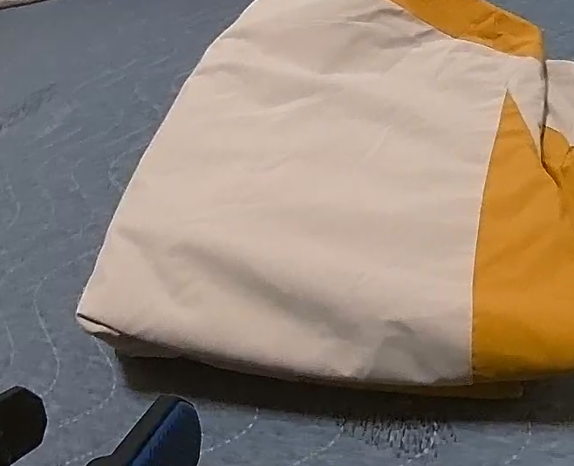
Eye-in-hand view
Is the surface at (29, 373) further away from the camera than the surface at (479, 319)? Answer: Yes
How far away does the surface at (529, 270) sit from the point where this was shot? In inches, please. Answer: 10.4 inches
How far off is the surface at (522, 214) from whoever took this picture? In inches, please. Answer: 11.5 inches
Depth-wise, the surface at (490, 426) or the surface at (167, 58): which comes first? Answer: The surface at (490, 426)
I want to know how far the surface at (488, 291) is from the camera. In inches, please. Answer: 10.2 inches
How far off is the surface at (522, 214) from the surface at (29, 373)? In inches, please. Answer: 13.8 inches
